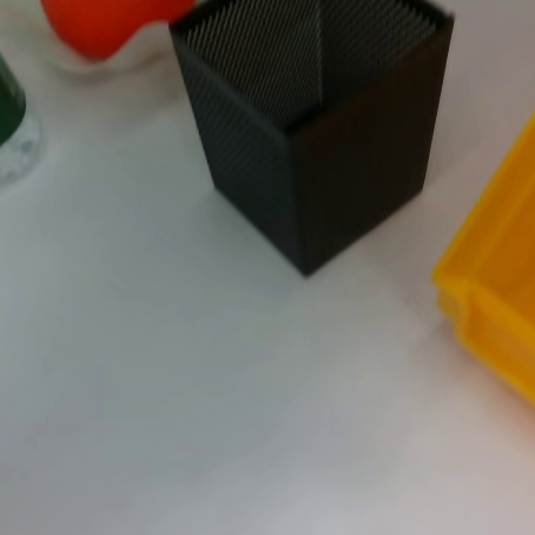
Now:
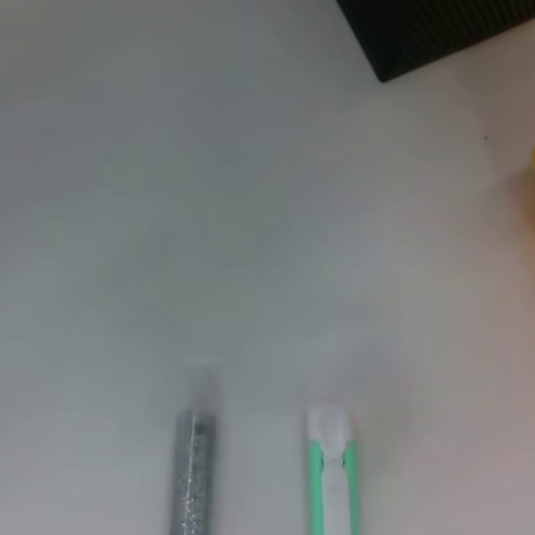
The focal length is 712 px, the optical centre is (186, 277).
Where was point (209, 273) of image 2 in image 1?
[203, 473]
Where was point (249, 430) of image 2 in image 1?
out of view
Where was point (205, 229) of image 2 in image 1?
[191, 434]
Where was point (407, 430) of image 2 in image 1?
out of view
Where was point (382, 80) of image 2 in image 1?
[305, 275]
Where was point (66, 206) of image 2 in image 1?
[70, 444]
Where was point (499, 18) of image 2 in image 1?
[379, 206]
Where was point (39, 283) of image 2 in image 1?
[59, 519]
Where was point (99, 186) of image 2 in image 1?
[95, 420]
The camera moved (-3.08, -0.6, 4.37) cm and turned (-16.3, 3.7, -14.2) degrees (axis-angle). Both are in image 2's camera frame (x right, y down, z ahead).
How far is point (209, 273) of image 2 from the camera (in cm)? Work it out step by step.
Match in image 1: (203, 473)
Lens distortion: small
Without the rotation = (203, 473) rotated by (16.3, -3.7, 14.2) degrees = (135, 260)
Parallax in x = 135 - 209 = -74 px
Pixels from centre = 135 - 186 = -51 px
Depth = (focal length × move right - pixels from centre × move ahead) / parallax = (712 × (-3.08) - (-51) × 4.37) / (-74) = (-2192.96 - (-222.87)) / (-74) = -1970.09 / (-74) = 26.6 cm
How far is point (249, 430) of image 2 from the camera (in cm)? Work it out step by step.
Match in image 1: out of view, so can't triangulate
Estimated depth ≈ 25.5 cm
